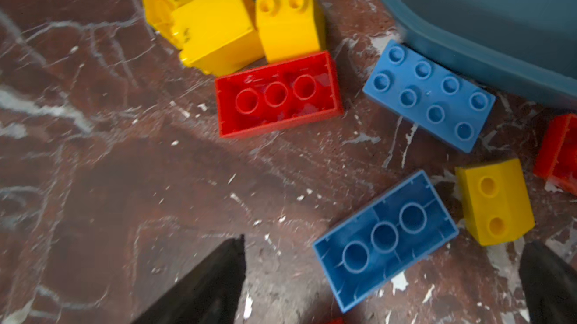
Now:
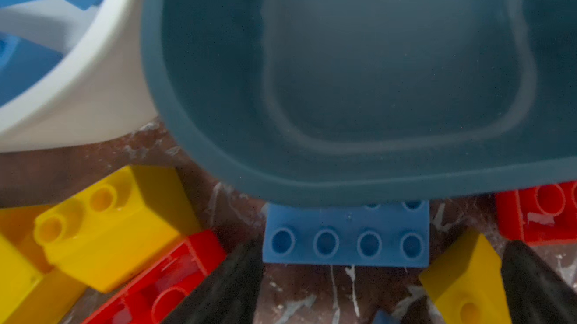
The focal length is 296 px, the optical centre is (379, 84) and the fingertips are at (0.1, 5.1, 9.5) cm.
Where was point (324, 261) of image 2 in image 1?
[401, 110]
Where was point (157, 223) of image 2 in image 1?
[313, 35]
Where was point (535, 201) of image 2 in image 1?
[574, 156]
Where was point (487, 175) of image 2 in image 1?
[556, 77]
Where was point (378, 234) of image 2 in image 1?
[444, 111]
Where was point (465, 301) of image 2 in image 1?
[487, 176]
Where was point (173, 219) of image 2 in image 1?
[320, 39]
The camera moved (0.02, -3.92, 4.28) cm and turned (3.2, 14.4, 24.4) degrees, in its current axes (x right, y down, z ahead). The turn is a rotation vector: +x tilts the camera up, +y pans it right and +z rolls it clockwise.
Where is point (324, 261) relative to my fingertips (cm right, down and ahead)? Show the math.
Match in image 1: (401, 110)
Lens distortion: small
Without the rotation = (401, 110) rotated by (-3.2, -14.4, -24.4) degrees = (341, 131)
Parallax in y = 131 - 261 = -130 px
Pixels from centre = 131 - 84 = 47 px
Depth = (focal length * move down - pixels from centre * move ahead) / parallax = (296 * (-3.92) - 47 * 4.28) / (-130) = (-1160.32 - 201.16) / (-130) = -1361.48 / (-130) = 10.5 cm
Right of the camera ≈ -1.9 cm
Down from the camera ≈ 5.9 cm
Offset = (right, down, depth) - fingertips = (-1.9, 5.9, 10.5) - (0.1, 5.1, 9.5) = (-2.0, 0.8, 1.0) cm
Between the fingers? maybe
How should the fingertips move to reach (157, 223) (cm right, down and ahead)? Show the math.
Match in image 1: (313, 35)
Lens distortion: small, but non-square pixels can throw off triangulation
Estimated depth ≈ 10.8 cm
Right of the camera ≈ -8.1 cm
Down from the camera ≈ 4.7 cm
Offset = (right, down, depth) - fingertips = (-8.1, 4.7, 10.8) - (0.1, 5.1, 9.5) = (-8.2, -0.4, 1.3) cm
Between the fingers? no
